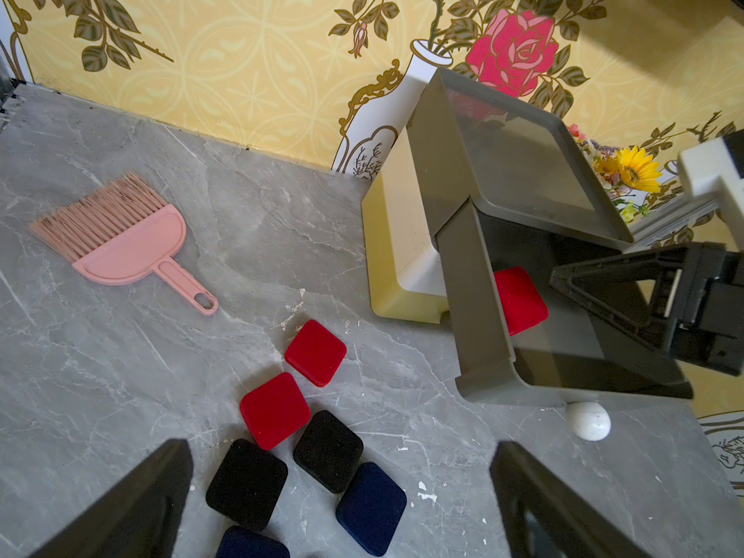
the chest at (401, 237) approach depth from fingertips: 0.300 m
the chest at (401, 237) horizontal side vs hand: right
left or right from the jaws to the white knob at (589, 420): right
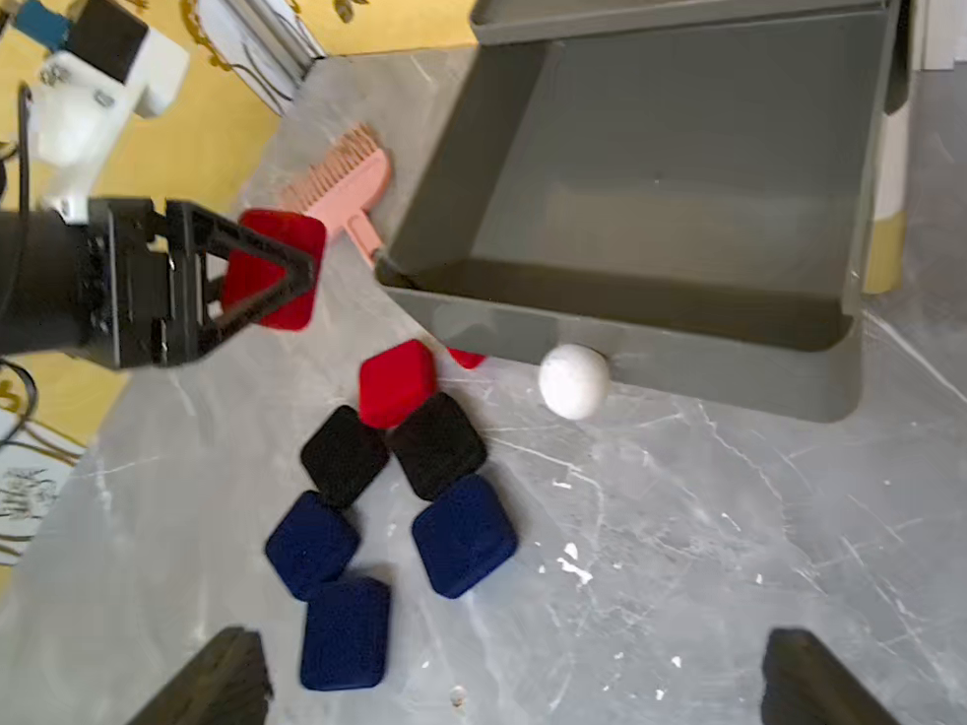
the open grey drawer at (713, 377) approach depth from fingertips: 0.135 m
the open grey drawer at (713, 377) horizontal side vs hand: right
